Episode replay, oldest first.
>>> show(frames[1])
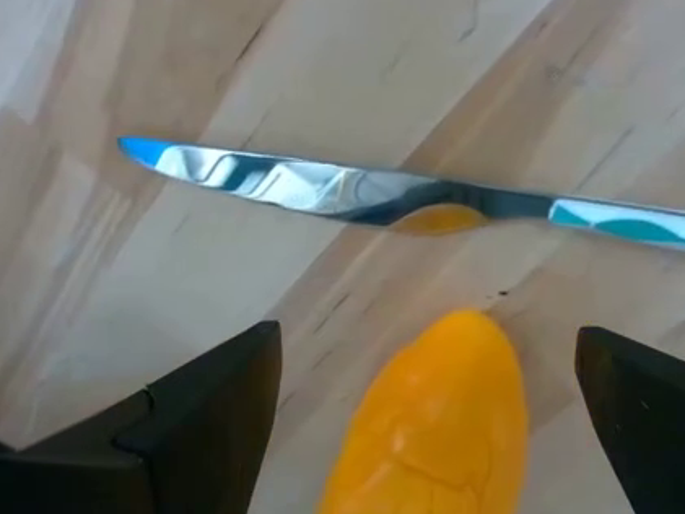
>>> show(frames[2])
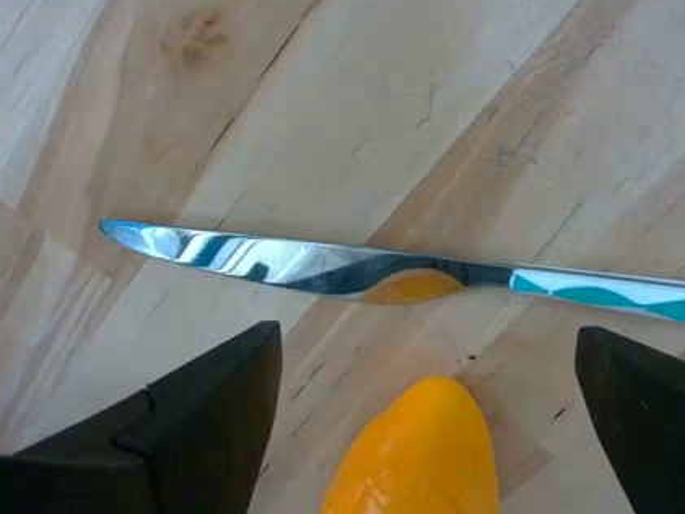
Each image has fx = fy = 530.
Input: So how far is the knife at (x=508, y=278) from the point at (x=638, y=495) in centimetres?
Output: ~6.7 centimetres
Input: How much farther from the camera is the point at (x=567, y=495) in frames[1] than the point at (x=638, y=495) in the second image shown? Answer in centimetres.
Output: 10.2 centimetres
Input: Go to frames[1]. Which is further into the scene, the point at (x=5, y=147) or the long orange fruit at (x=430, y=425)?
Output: the point at (x=5, y=147)
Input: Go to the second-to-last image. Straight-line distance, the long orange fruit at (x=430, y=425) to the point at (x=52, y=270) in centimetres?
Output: ~12.1 centimetres
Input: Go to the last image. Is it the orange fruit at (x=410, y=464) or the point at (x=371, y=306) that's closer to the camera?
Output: the orange fruit at (x=410, y=464)
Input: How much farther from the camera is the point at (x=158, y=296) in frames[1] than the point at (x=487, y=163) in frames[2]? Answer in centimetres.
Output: 2.9 centimetres
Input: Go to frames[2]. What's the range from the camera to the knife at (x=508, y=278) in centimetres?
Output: ~14.1 centimetres
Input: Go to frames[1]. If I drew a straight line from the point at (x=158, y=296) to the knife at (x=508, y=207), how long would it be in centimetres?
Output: ~10.6 centimetres
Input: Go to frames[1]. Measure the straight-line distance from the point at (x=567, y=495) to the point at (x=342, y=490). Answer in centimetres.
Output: ~10.0 centimetres
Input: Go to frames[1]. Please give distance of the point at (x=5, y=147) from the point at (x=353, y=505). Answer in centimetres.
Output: ~13.1 centimetres
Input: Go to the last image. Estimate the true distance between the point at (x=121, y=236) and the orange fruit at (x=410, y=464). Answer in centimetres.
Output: ~9.9 centimetres
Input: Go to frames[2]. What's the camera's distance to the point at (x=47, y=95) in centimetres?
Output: ~14.0 centimetres
